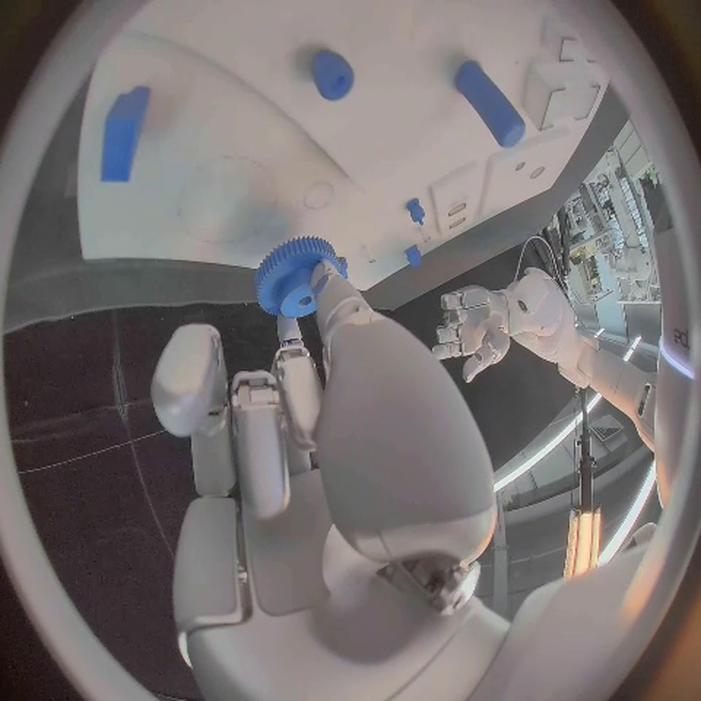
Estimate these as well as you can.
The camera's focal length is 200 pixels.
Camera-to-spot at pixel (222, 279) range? 0.163 metres
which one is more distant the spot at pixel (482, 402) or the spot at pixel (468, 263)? the spot at pixel (482, 402)
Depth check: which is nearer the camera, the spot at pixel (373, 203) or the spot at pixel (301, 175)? the spot at pixel (301, 175)
